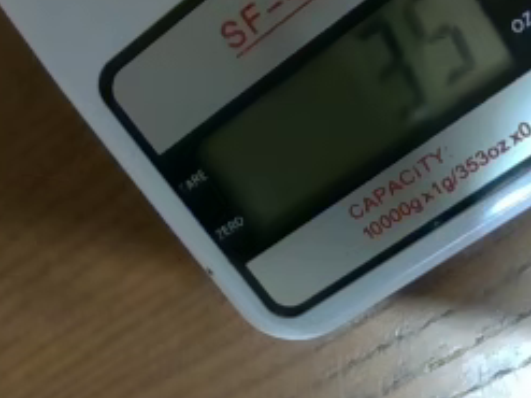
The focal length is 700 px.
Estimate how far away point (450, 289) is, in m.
0.14
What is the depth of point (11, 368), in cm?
16.0
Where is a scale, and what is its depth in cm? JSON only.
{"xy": [351, 67], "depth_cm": 11.4}
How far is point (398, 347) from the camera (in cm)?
14.7
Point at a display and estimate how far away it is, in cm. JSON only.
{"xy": [422, 54], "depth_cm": 11.3}
